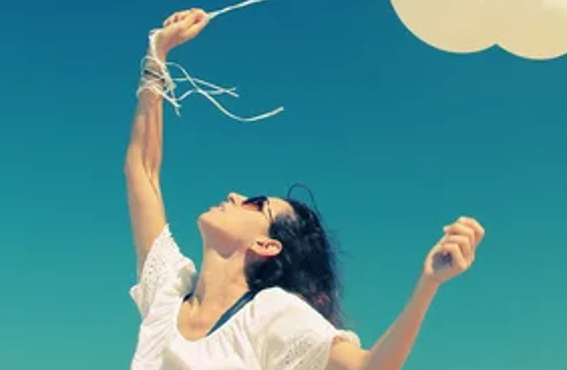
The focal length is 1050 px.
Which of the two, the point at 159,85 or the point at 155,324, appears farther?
the point at 159,85

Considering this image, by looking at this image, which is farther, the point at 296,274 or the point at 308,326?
the point at 296,274

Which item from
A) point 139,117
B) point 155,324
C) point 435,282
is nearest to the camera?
point 435,282

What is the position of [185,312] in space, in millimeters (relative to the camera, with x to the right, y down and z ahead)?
(-279, 367, 3102)

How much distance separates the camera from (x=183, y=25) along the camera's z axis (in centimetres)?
371

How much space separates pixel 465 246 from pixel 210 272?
1.01m

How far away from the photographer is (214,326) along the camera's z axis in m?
2.97

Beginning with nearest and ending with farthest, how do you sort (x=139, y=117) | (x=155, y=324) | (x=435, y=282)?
(x=435, y=282) < (x=155, y=324) < (x=139, y=117)

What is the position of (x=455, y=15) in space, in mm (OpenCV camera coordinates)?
(640, -633, 3856)

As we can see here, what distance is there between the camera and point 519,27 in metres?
3.97

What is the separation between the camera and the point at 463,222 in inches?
95.2

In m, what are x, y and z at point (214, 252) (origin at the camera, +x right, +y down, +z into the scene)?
(-0.21, 0.20, 3.22)

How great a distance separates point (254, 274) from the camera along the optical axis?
3261mm

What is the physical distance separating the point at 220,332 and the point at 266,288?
0.30 m

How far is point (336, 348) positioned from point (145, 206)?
0.98 metres

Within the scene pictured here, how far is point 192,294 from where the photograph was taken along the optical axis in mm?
3211

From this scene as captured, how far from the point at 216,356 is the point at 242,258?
0.49 metres

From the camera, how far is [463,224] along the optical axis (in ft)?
7.93

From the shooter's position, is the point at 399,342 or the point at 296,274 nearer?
the point at 399,342

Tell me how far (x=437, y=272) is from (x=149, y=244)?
4.05 ft

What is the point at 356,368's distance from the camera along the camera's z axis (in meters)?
2.66

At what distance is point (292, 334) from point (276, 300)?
128mm

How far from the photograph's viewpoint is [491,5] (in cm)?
386
